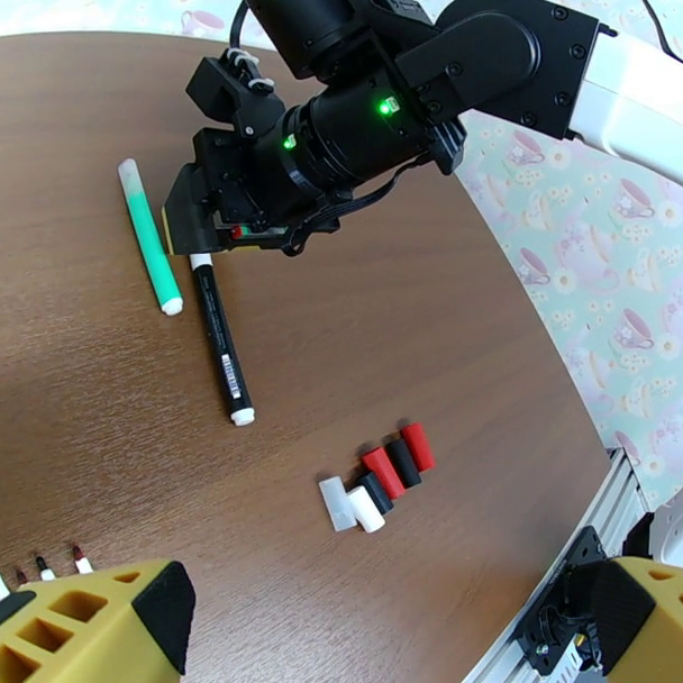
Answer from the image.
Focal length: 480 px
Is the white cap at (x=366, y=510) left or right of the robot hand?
Left.

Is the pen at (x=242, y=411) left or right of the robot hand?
Left.

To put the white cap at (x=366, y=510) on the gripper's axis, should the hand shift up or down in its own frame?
Down.

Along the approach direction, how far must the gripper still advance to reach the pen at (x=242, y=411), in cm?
18.1 cm.

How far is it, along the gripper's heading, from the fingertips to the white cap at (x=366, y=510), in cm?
17.1 cm.

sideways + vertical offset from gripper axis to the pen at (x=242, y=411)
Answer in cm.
Left by 9.9 cm, then down by 7.7 cm.

